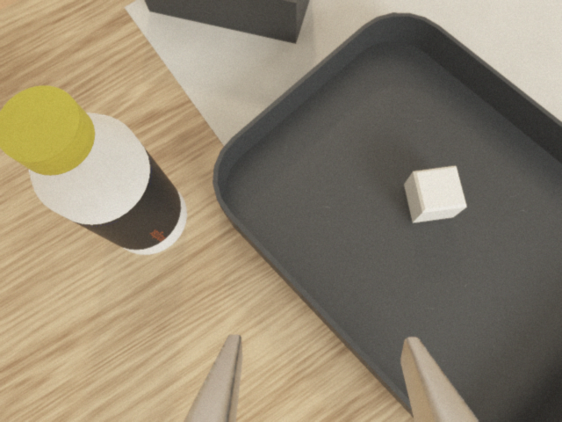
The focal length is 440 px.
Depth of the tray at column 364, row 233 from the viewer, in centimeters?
26.6 cm
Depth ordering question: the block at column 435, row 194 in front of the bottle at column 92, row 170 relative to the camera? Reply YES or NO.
NO
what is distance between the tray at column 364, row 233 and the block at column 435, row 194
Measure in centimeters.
4.6 cm
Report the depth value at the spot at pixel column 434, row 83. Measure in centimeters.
29.2 cm
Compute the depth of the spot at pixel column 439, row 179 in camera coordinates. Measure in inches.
9.8 in
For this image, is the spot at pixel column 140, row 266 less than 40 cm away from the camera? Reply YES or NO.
YES
